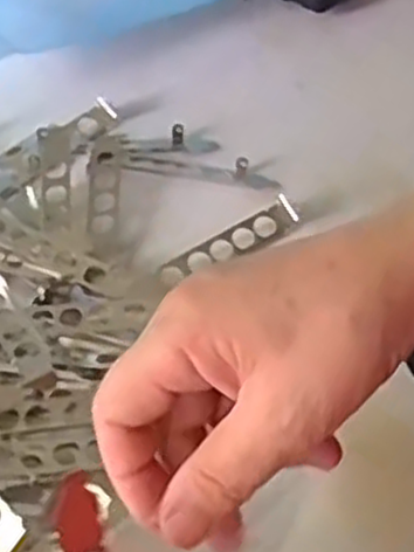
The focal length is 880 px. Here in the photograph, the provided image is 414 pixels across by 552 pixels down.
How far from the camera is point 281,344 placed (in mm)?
294

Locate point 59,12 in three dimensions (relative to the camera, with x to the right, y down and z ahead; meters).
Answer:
(-0.108, -0.192, 0.627)

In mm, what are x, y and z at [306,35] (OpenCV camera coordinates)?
(72, -172, 612)

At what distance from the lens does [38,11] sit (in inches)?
24.63

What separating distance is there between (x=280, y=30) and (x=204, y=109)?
3.66 inches

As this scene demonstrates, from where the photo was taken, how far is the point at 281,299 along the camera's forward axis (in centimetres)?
29.6

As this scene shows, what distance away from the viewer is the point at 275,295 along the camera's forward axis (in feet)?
0.97

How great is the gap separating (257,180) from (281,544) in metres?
0.23

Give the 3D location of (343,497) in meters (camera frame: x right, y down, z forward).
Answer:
(0.063, 0.101, 0.417)

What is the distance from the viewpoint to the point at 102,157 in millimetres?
549

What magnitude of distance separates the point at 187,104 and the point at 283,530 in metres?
0.29

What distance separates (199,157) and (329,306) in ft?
0.95

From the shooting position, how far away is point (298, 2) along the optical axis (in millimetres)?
631

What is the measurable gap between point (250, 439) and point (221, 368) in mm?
25

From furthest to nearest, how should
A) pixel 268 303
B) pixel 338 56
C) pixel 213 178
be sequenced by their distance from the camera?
pixel 338 56, pixel 213 178, pixel 268 303

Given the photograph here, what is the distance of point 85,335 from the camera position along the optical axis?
482 mm

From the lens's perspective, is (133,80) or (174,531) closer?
(174,531)

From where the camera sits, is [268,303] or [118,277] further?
[118,277]

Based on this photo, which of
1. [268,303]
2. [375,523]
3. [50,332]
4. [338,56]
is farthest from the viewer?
[338,56]

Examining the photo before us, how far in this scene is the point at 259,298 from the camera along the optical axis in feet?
0.98

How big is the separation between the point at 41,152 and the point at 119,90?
0.08 metres

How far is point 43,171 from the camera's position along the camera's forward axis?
546 millimetres

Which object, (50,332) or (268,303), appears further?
(50,332)
